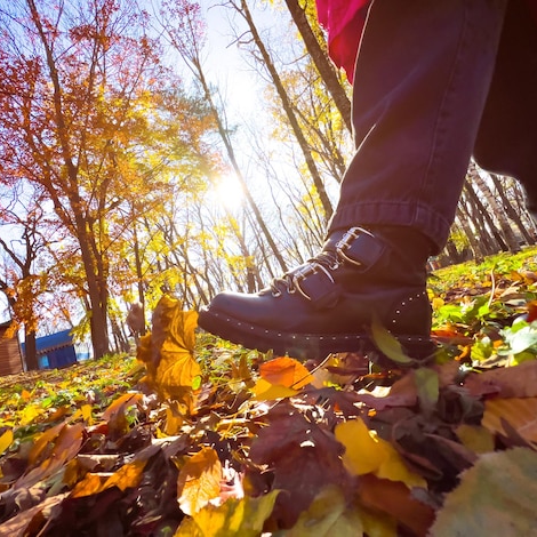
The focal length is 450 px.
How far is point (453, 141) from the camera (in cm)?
53.9
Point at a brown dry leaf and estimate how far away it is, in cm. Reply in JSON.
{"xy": [298, 461], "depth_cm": 35.5}
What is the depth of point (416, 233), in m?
0.542
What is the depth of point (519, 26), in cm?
73.3
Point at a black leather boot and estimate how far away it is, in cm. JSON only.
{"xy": [336, 298], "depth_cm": 53.8}
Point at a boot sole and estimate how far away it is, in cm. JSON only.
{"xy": [303, 339], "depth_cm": 54.0}
